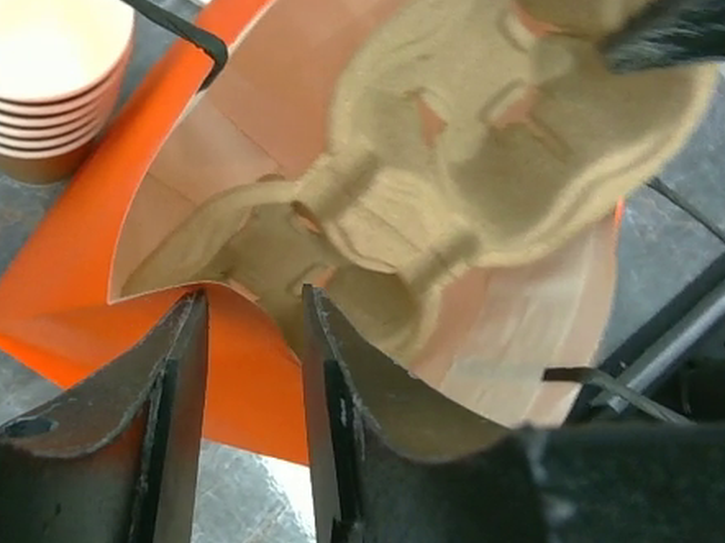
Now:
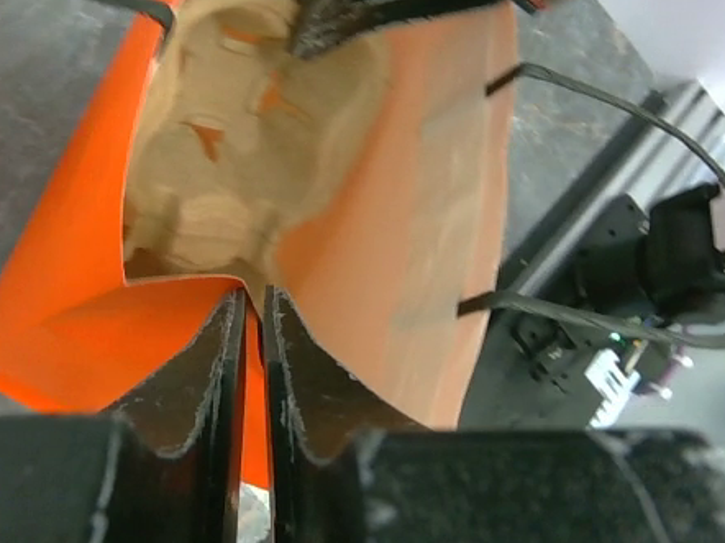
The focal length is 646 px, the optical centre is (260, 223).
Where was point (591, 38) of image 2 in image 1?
[723, 132]
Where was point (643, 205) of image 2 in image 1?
out of view
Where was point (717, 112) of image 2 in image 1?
out of view
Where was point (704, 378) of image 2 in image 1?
out of view
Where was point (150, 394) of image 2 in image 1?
on the gripper
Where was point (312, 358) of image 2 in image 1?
on the gripper
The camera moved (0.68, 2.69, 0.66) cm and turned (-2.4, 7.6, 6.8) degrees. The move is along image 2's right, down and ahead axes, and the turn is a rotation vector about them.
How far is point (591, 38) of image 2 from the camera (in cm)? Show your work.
Match in image 1: (723, 132)
Lens distortion: small
Corrected for the turn = (723, 132) rotated by (2.4, -7.6, -6.8) degrees = (593, 67)
Shift in y = 67 - 38 = 29 px
Pixels from centre = 67 - 223 = -156 px
Depth = (focal length * move down - pixels from centre * move ahead) / shift = (646 * 2.69 - (-156) * 0.66) / 29 = (1737.74 - (-102.96)) / 29 = 1840.7 / 29 = 63.5 cm
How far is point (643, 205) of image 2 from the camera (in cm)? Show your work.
Match in image 1: out of view, so can't triangulate
Depth by eye: about 60.4 cm
